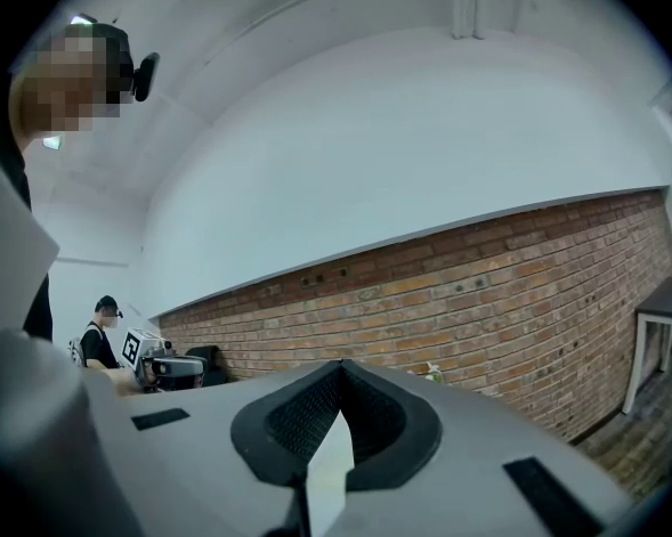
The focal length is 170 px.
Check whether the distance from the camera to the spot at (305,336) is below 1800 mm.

yes

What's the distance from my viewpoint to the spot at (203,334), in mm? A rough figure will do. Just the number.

1136

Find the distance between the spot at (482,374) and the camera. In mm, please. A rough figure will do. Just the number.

507

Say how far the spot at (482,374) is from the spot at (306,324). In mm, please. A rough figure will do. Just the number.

823

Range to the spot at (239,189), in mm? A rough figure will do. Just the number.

872

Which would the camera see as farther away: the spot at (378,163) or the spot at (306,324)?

spot at (306,324)

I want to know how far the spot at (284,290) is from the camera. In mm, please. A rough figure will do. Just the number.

871

